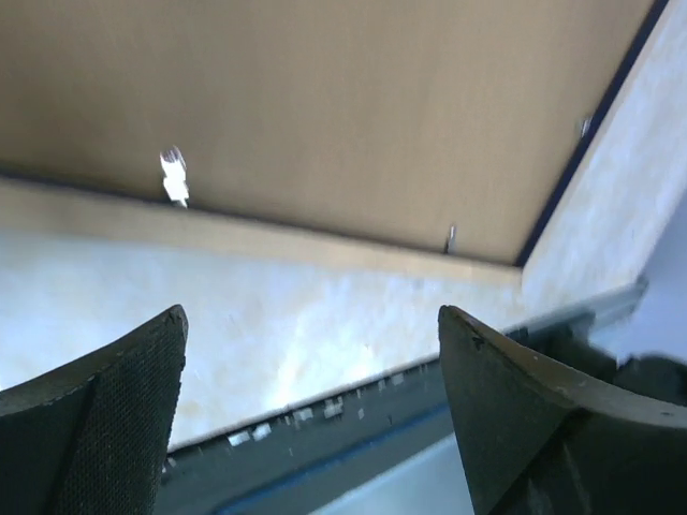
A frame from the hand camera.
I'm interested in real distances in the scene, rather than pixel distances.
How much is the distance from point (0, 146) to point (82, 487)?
11.2 cm
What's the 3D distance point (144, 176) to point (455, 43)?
16.9 cm
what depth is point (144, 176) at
16.7 cm
